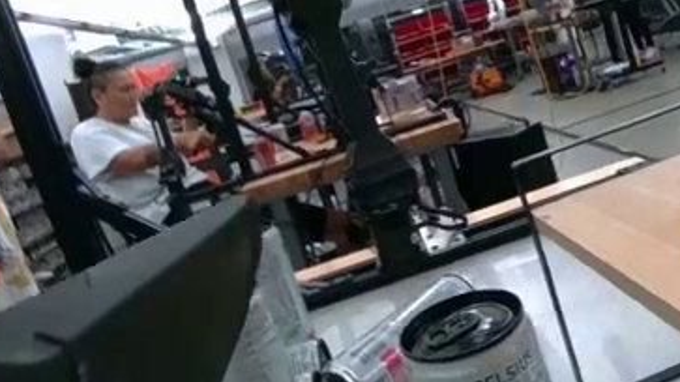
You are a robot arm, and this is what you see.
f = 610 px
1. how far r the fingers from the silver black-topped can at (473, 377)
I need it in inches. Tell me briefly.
My estimate: 5.7 inches.
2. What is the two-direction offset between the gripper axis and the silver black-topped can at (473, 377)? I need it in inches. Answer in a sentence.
Move 0.3 inches to the right and 4.6 inches down.
